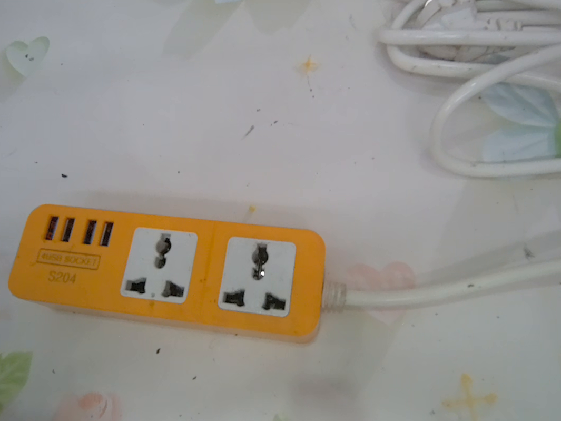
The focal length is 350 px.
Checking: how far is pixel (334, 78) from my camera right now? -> around 246 millimetres
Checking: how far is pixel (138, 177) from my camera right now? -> around 230 millimetres
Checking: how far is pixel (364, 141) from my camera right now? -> around 225 millimetres
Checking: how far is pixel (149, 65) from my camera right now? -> around 264 millimetres
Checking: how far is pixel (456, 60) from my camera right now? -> around 230 millimetres
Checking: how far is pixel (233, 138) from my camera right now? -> around 235 millimetres
